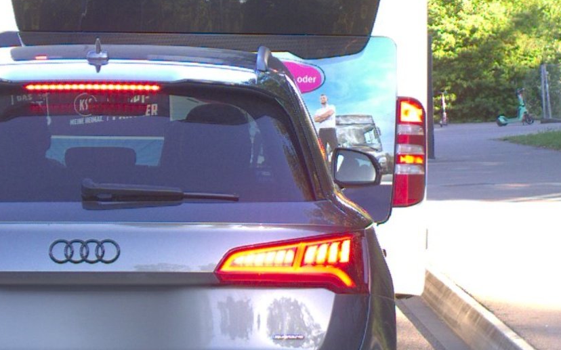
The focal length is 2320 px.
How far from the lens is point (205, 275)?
6.58m

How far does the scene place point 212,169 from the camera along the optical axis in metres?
6.70

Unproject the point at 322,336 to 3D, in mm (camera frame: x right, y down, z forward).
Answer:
(119, 458, 6646)

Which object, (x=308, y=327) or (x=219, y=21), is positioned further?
(x=219, y=21)

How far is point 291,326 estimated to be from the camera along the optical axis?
21.8 ft

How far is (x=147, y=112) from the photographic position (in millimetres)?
6860

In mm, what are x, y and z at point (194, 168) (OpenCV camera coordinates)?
(-246, -17, 6655)

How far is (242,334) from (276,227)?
32 centimetres

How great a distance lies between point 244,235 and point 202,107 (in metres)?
0.50

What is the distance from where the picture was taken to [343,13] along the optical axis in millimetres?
12363

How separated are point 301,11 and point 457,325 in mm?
3401

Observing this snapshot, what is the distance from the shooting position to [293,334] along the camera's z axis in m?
6.63

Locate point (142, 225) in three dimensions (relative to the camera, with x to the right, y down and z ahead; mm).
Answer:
(-392, 143, 6599)

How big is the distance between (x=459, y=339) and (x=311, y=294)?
7511 mm

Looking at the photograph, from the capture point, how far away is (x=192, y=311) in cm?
648

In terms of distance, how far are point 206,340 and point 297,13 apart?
587 centimetres

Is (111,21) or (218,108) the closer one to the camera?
(218,108)

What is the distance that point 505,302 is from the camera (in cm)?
1446

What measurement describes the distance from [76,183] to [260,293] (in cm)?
61

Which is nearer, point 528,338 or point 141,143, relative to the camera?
point 141,143

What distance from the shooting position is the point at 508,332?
1298cm
